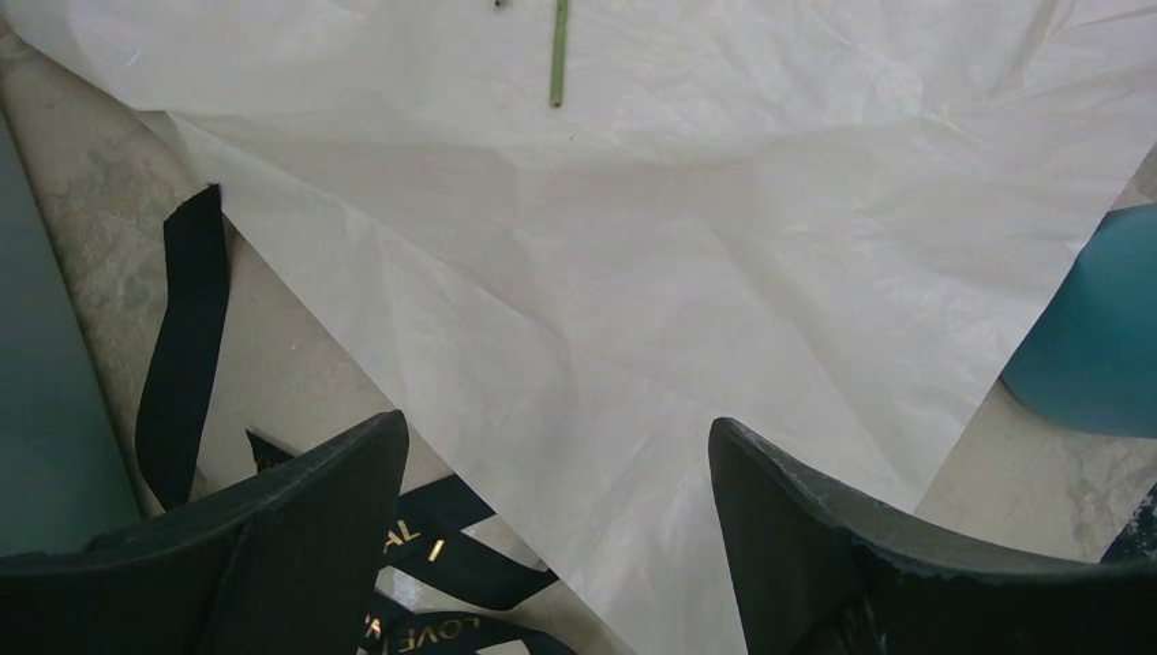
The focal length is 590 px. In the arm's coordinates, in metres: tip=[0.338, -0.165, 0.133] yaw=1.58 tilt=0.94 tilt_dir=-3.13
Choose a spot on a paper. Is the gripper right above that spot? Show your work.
Paper: at (760, 242)
Spot straight below the gripper: (564, 415)
Error right in the picture ≈ 0.084 m
Error up in the picture ≈ 0.074 m
Picture right, in the arm's axes = (cos(yaw), sin(yaw)) = (cos(1.58), sin(1.58)) = (-0.009, 1.000)
Picture up, in the arm's axes = (-sin(yaw), cos(yaw)) = (-1.000, -0.009)
Move = error right × picture right + error up × picture up = 0.084 × (-0.009, 1.000) + 0.074 × (-1.000, -0.009) = (-0.075, 0.083) m
Target = tip + move = (0.338, -0.165) + (-0.075, 0.083) = (0.263, -0.082) m
Length of the move = √((-0.075)² + 0.083²) = 0.112 m
Lined up (within 0.02 m)? 0.112 ≥ 0.02, so no
